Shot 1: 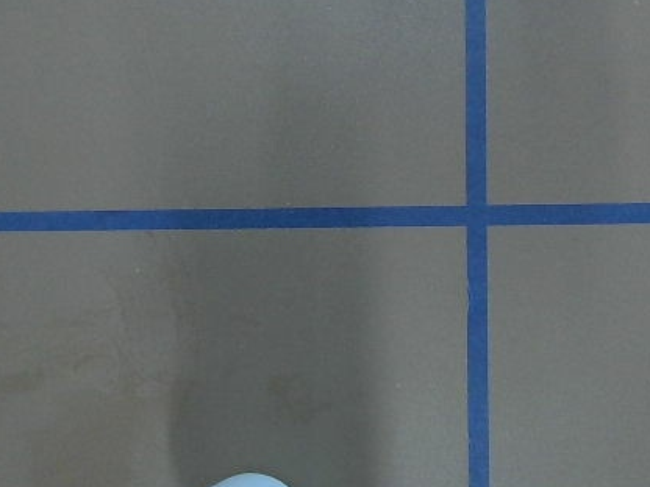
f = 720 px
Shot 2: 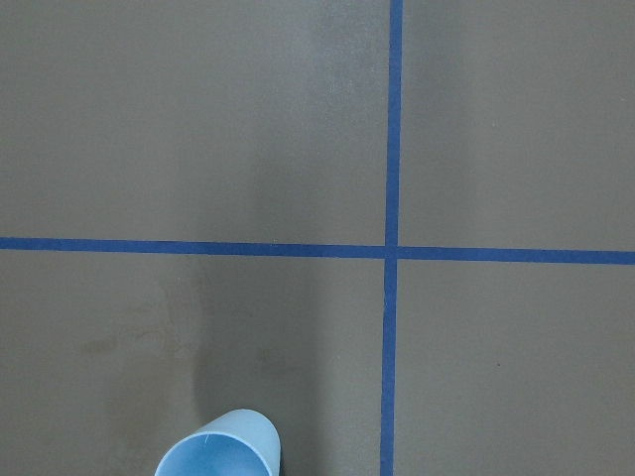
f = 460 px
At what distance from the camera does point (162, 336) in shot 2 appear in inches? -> 14.4 in
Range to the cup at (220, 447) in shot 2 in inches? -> 13.6 in
